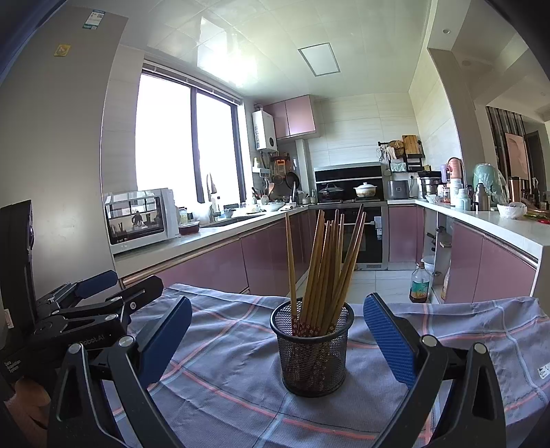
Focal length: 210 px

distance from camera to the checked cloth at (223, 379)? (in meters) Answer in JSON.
{"value_m": 0.23}
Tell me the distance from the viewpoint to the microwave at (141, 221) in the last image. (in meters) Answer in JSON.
{"value_m": 0.79}
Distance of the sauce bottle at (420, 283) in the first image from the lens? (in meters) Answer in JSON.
{"value_m": 1.37}
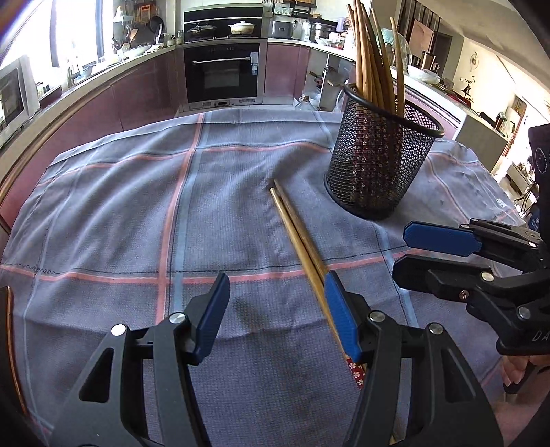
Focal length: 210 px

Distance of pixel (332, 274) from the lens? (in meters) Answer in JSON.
{"value_m": 0.11}
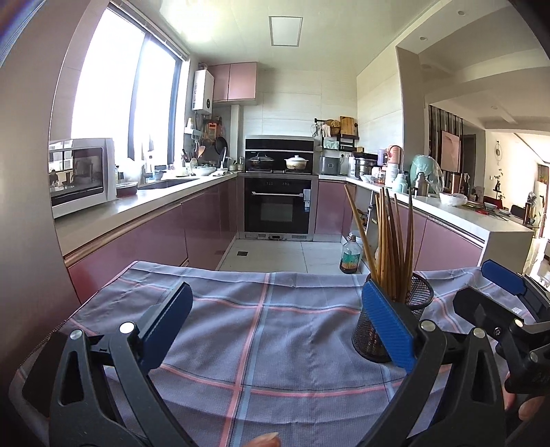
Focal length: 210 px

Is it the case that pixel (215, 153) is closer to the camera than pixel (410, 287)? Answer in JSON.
{"value": false}
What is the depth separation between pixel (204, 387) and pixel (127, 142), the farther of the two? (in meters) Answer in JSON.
{"value_m": 1.12}
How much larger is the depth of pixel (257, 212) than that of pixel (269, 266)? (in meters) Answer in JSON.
{"value_m": 0.54}
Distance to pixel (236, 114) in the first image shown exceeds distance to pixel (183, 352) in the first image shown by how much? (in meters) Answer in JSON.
{"value_m": 1.99}
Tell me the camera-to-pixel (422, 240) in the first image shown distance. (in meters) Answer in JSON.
{"value_m": 1.85}
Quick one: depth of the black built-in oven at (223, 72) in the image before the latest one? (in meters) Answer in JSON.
{"value_m": 1.71}
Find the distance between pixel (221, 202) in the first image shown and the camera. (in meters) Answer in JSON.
{"value_m": 1.79}
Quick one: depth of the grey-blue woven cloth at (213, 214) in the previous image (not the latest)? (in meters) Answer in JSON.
{"value_m": 0.16}
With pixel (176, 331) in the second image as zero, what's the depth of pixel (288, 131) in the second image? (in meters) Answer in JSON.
{"value_m": 0.19}
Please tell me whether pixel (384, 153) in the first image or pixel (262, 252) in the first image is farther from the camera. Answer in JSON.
{"value": "pixel (384, 153) in the first image"}
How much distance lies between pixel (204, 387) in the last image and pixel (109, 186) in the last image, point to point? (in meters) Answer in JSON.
{"value_m": 0.77}
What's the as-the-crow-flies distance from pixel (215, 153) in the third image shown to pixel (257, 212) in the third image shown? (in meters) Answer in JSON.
{"value_m": 0.99}
